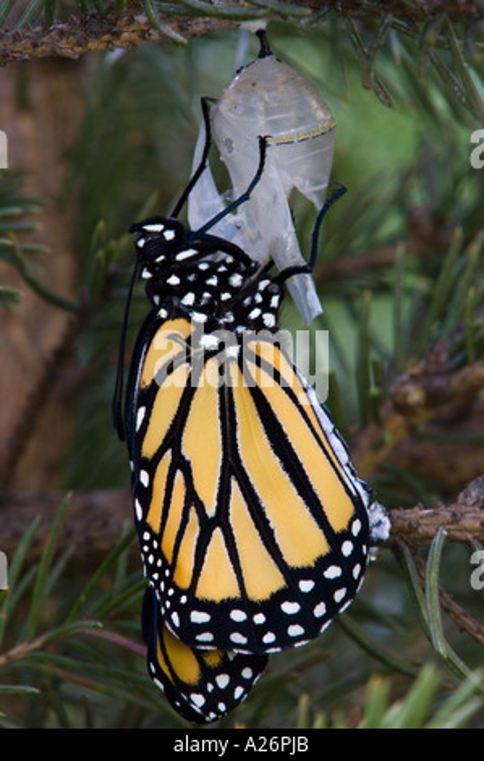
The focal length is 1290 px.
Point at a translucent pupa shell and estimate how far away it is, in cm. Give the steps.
Location: (284, 165)
Endpoints: (261, 33), (306, 321)
Apparent size = sqrt((306 - 261)^2 + (321 - 33)^2) = 291 px
Real size: about 2.9 cm
Distance = focal length * real size / apparent size = 1290 * 2.9 / 291 = 12.9 cm
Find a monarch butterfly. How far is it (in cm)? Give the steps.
Location: (230, 470)
Endpoints: (206, 115), (245, 693)
Apparent size = sqrt((245 - 206)^2 + (693 - 115)^2) = 579 px
Real size: about 5.8 cm
Distance = focal length * real size / apparent size = 1290 * 5.8 / 579 = 12.9 cm
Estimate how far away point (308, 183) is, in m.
0.13
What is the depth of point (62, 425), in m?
0.16
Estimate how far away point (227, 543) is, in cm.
12.9
